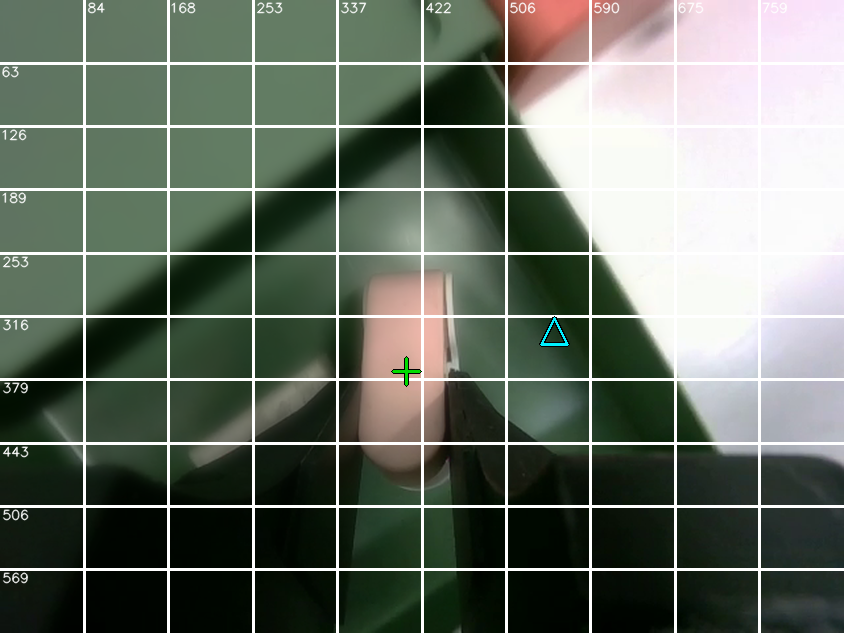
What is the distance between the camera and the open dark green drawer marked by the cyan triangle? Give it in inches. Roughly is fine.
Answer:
Roughly 8 inches.
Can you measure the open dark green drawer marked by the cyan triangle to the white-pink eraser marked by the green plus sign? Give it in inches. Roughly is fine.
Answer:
Roughly 3 inches.
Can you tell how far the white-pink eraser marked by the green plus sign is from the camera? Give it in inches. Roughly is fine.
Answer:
Roughly 5 inches.
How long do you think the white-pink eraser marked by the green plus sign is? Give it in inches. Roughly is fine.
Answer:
Roughly 2 inches.
